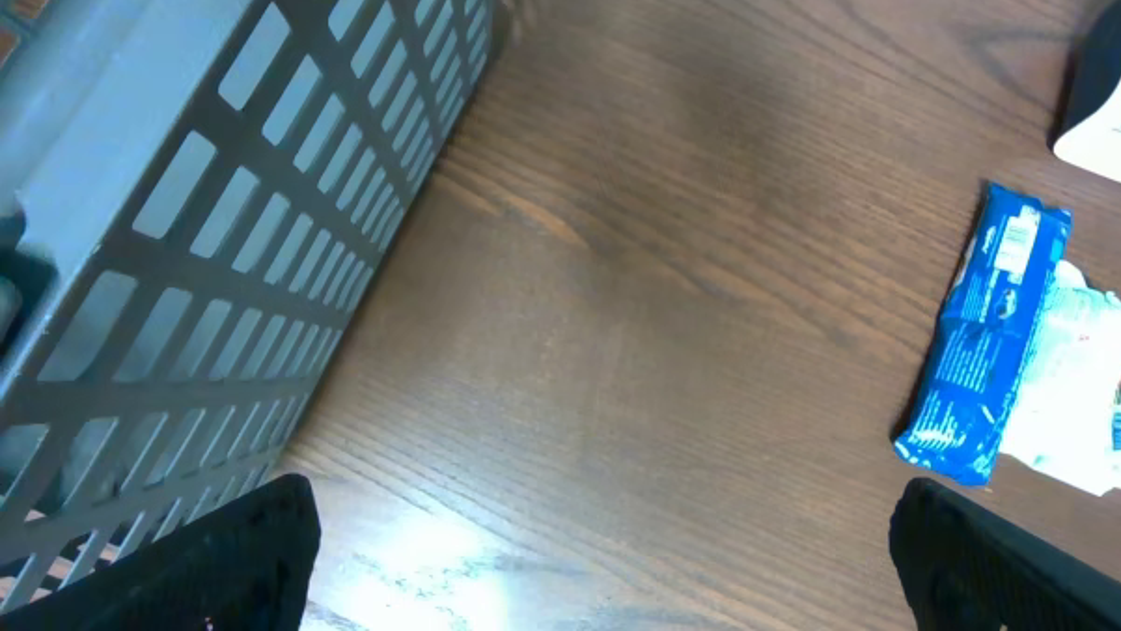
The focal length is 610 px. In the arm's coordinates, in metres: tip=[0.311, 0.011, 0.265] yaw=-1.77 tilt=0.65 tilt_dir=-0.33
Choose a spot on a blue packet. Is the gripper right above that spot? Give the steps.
Blue packet: at (946, 443)
Spot straight below the gripper: (551, 438)
Offset right in the image ≈ 0.237 m
Offset up in the image ≈ 0.000 m
Image right, in the arm's axes = (cos(yaw), sin(yaw)) = (cos(-1.77), sin(-1.77)) = (-0.198, -0.980)
Image up, in the arm's axes = (-sin(yaw), cos(yaw)) = (0.980, -0.198)
Move = offset right × image right + offset up × image up = 0.237 × (-0.198, -0.980) + 0.000 × (0.980, -0.198) = (-0.047, -0.232) m
Target = tip + move = (0.311, 0.011) + (-0.047, -0.232) = (0.264, -0.221) m
Distance to move = √((-0.047)² + (-0.232)²) = 0.237 m
Lined up (within 0.02 m)? 0.237 ≥ 0.02, so no
